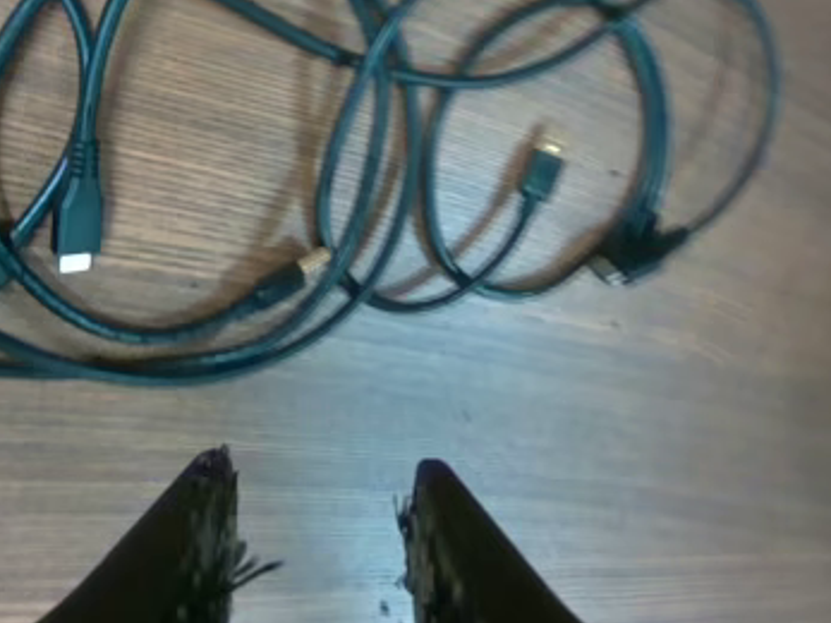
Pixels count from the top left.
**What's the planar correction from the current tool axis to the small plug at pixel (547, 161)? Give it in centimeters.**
right 9.3 cm, then down 5.2 cm

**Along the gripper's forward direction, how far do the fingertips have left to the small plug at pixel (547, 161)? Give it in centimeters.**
roughly 24.1 cm

